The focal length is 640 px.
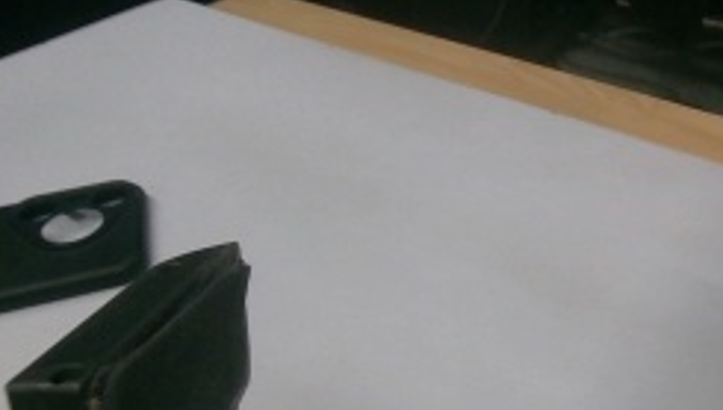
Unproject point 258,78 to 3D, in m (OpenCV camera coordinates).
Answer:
(-0.073, -0.092, 0.492)

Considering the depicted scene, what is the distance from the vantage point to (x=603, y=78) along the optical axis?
175.9 centimetres

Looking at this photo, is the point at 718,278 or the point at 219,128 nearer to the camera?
the point at 718,278

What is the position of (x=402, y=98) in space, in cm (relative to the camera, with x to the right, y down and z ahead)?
(3.0, -7.4, 45.3)

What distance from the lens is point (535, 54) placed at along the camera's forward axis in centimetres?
174.0

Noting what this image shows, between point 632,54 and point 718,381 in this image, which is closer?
point 718,381

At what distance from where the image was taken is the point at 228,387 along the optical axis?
8.8cm

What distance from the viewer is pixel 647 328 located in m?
0.267

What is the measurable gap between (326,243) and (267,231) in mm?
34

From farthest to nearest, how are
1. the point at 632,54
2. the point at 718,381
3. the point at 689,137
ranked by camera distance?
the point at 632,54, the point at 689,137, the point at 718,381

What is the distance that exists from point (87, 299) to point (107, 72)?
25.1 cm

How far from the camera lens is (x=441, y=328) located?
281 millimetres

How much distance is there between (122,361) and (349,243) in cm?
26.6

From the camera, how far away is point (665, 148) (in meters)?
0.379

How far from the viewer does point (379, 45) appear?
571mm

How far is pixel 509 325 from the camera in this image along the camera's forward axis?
0.913 ft

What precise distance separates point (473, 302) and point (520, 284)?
2.6 centimetres

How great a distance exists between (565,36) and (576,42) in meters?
0.087

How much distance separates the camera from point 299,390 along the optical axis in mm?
263

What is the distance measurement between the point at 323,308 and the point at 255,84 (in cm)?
23.9

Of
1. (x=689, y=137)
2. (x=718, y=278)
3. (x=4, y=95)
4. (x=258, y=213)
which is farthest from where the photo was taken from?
(x=4, y=95)

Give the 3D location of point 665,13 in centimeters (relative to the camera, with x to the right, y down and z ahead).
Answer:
(84.0, -53.4, 170.5)

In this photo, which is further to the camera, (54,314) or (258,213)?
(258,213)
